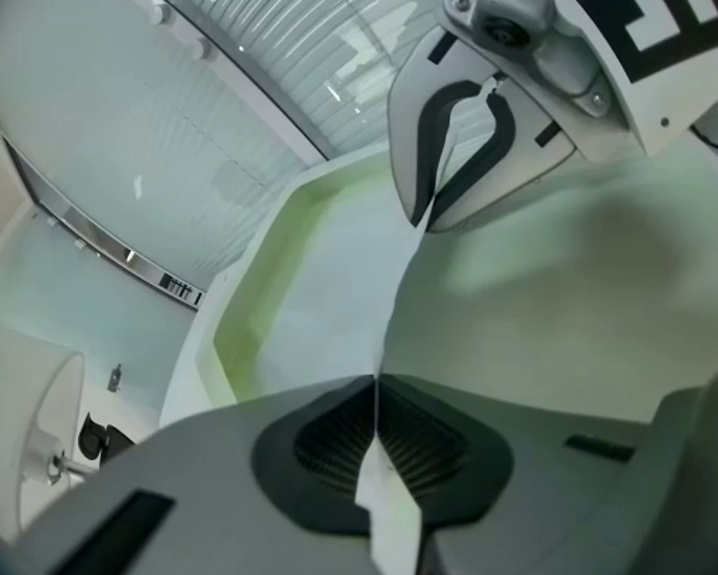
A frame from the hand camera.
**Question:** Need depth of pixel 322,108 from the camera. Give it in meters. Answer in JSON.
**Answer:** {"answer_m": 0.255}

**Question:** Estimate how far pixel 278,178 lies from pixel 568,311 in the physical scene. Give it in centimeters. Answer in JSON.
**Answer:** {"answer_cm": 45.8}

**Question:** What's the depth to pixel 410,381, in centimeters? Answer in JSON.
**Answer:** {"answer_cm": 10.1}

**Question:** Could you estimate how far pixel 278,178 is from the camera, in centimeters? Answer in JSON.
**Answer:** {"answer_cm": 36.9}

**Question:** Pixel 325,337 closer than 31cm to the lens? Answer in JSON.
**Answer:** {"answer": true}

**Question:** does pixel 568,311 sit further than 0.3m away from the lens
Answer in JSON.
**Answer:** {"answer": false}

